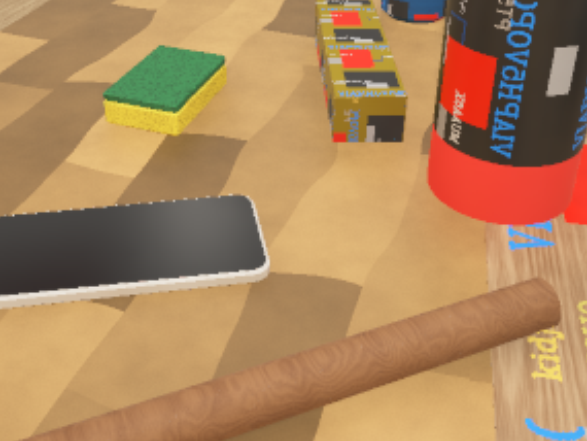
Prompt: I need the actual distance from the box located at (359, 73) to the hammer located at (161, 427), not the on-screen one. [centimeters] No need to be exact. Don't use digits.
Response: Thirty-one centimetres.

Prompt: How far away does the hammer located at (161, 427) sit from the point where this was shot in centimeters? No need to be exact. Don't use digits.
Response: Thirty-three centimetres.

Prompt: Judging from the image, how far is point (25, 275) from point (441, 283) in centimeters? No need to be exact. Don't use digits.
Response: Twenty-two centimetres.

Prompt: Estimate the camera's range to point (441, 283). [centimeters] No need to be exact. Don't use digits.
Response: Forty-four centimetres.

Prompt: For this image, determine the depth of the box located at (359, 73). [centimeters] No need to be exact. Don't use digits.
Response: Fifty-seven centimetres.

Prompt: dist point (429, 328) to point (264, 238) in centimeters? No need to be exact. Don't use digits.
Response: Thirteen centimetres.

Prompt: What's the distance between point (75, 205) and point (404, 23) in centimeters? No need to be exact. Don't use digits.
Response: Thirty-seven centimetres.

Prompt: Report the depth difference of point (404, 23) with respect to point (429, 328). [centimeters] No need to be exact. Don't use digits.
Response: Thirty-five centimetres.

